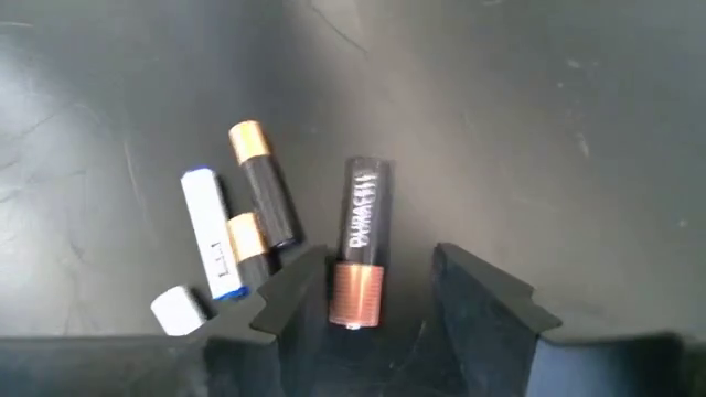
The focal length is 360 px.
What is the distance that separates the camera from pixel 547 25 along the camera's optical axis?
12.3cm

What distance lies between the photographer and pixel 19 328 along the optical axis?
0.414 feet

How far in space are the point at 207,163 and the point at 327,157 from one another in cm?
4.4

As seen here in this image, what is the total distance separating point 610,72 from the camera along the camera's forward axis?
0.117 m

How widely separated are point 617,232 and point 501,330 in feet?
0.219

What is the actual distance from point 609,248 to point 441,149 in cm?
5.9

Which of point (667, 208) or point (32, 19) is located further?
point (32, 19)

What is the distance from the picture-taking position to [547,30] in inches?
4.83

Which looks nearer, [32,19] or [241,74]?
[241,74]

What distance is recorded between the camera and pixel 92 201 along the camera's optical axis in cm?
13.3

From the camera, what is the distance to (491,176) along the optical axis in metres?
0.115

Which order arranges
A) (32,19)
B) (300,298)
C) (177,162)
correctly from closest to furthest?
(300,298) < (177,162) < (32,19)

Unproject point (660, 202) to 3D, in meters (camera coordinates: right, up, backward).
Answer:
(0.094, -0.002, -0.107)

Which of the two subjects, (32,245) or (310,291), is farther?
(32,245)

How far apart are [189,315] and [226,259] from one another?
0.81 inches

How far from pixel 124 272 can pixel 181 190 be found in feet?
0.116

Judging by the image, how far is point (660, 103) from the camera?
0.370 feet

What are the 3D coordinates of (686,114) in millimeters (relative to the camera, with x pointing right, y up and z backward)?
(105, 26, -111)

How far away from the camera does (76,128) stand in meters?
0.141

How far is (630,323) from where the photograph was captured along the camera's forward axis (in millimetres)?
101

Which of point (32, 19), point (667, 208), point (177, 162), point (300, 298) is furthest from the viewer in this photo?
point (32, 19)

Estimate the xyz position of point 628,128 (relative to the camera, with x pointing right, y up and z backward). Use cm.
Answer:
(8.8, 2.2, -11.2)

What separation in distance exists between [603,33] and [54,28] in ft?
0.716
